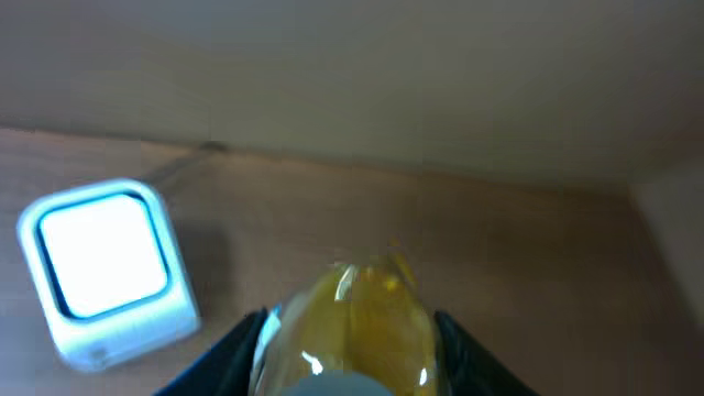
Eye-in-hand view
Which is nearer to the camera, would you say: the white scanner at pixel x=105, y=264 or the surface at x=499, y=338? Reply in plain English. The white scanner at pixel x=105, y=264 and the surface at x=499, y=338 differ in depth, and the closer of them is the white scanner at pixel x=105, y=264.
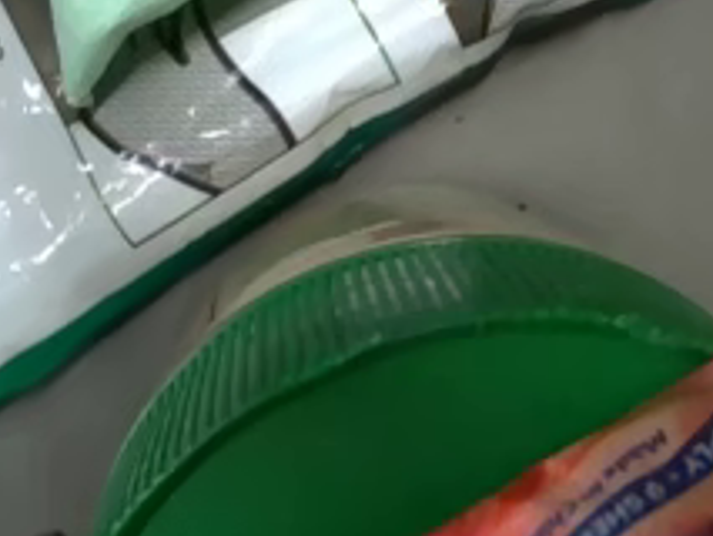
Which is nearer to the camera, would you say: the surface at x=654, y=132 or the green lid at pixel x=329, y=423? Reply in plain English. The surface at x=654, y=132 and the green lid at pixel x=329, y=423 differ in depth, and the closer of them is the green lid at pixel x=329, y=423.
